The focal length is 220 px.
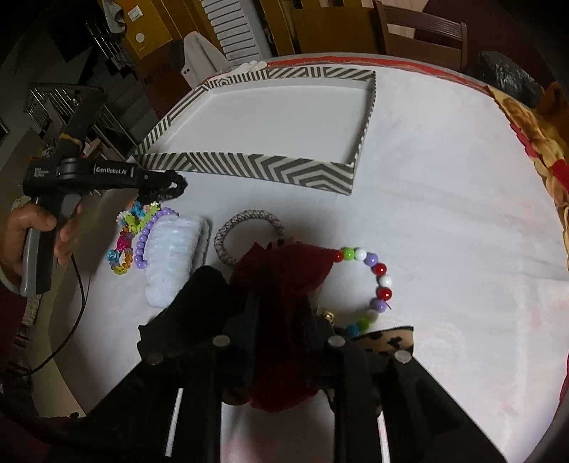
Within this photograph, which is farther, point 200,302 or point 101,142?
point 101,142

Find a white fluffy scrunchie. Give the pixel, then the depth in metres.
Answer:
[170, 256], 0.157 metres

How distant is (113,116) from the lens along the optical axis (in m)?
1.411

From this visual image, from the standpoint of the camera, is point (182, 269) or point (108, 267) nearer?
point (182, 269)

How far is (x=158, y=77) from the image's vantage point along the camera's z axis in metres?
0.740

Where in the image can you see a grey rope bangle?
[248, 221]

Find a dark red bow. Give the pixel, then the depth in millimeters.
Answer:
(284,270), 118 millimeters

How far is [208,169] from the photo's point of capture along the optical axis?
0.231 m

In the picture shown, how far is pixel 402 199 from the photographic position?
163mm

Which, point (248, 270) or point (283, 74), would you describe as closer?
point (248, 270)

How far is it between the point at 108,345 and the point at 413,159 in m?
0.388

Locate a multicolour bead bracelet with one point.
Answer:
[376, 270]

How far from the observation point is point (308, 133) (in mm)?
226

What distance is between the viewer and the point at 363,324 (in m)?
0.123

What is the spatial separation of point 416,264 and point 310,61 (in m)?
0.482

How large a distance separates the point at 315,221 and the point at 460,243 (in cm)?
12.9

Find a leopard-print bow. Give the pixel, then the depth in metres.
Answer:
(387,338), 0.085 metres

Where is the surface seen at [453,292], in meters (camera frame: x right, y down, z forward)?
(0.134, 0.037, 0.119)

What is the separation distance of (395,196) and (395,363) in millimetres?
148

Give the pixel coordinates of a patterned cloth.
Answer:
(533,142)

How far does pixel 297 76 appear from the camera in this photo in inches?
10.97

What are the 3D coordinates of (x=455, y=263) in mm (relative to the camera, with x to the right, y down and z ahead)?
(142, 16, 127)

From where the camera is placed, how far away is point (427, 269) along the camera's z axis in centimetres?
13.3
